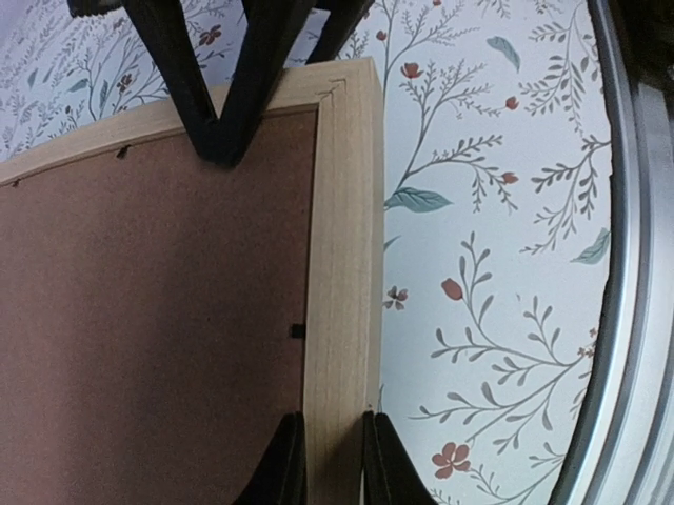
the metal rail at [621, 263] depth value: 13.7 cm
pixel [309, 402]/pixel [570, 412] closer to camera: pixel [309, 402]
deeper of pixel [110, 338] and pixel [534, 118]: pixel [534, 118]
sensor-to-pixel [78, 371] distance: 13.1 cm
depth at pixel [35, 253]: 15.6 cm
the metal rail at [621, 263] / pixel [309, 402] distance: 15.8 cm
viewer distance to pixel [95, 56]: 23.8 cm
